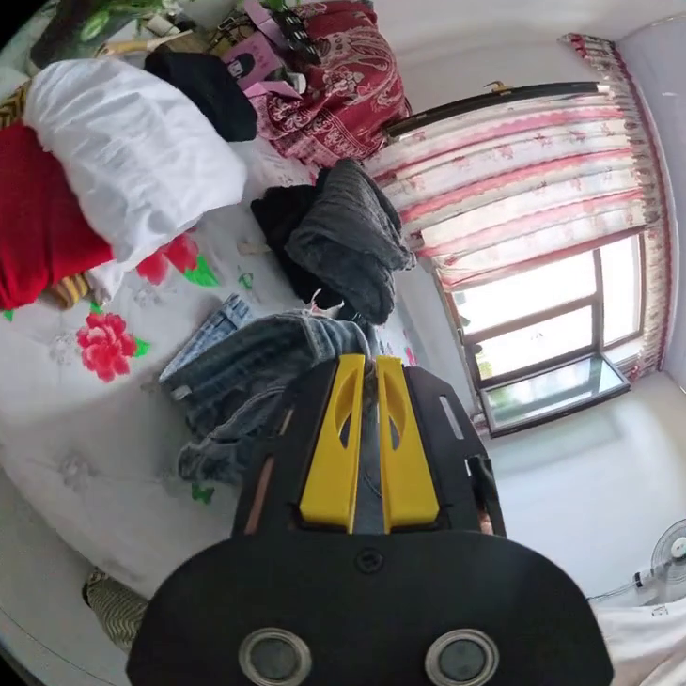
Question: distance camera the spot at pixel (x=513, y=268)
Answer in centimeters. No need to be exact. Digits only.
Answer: 164

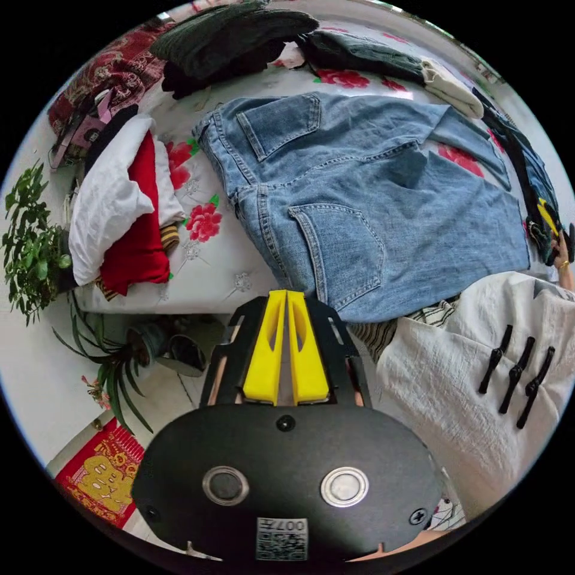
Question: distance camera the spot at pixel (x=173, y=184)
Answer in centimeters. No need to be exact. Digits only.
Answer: 26

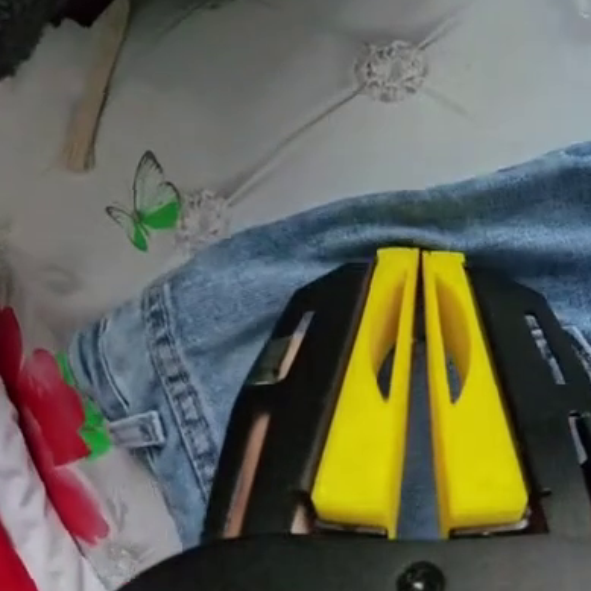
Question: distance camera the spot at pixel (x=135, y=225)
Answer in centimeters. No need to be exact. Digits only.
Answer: 22

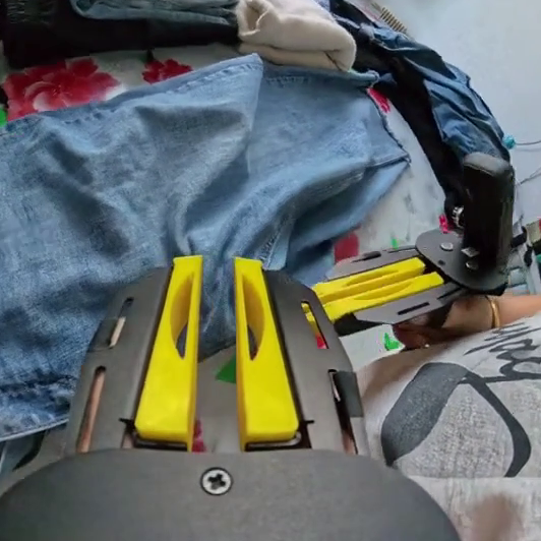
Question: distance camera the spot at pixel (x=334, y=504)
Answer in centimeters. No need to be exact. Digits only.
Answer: 5

